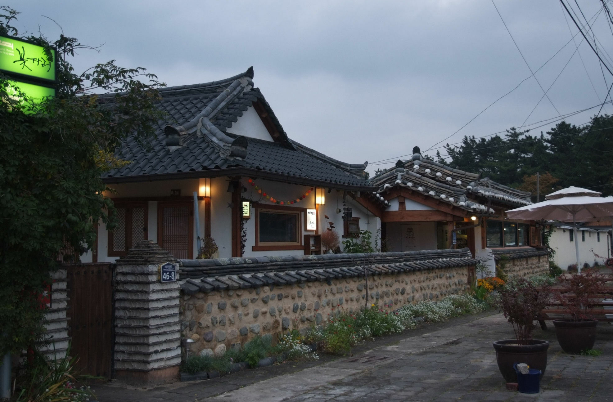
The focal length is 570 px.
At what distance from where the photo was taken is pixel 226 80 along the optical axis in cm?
1525

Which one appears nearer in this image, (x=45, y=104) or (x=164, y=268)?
(x=45, y=104)

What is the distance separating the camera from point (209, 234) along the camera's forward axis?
39.0ft

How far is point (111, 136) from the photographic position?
21.6 feet

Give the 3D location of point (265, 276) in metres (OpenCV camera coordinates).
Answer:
(-0.66, 1.23, 9.16)

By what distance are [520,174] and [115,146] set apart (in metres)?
49.4

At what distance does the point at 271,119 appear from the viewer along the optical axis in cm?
1520

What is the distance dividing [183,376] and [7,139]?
379 cm

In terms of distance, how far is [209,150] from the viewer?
37.9ft

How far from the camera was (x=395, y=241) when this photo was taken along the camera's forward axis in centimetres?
2221

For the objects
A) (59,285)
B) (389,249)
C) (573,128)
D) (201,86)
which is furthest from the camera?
(573,128)

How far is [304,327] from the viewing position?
32.9ft

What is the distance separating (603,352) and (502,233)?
1394cm

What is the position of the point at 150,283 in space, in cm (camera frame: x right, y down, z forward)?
(-199, 106, 719)

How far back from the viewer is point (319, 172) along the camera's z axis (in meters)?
14.0

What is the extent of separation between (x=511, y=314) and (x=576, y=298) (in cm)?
235

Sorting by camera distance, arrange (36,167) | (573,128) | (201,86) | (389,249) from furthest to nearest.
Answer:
1. (573,128)
2. (389,249)
3. (201,86)
4. (36,167)

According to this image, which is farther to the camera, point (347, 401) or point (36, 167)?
point (347, 401)

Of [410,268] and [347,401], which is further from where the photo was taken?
[410,268]

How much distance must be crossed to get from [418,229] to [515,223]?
16.8 feet

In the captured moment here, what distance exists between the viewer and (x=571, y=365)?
8.32 m

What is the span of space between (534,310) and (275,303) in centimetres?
401

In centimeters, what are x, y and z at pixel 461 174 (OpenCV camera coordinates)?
(571, -97, 2087)
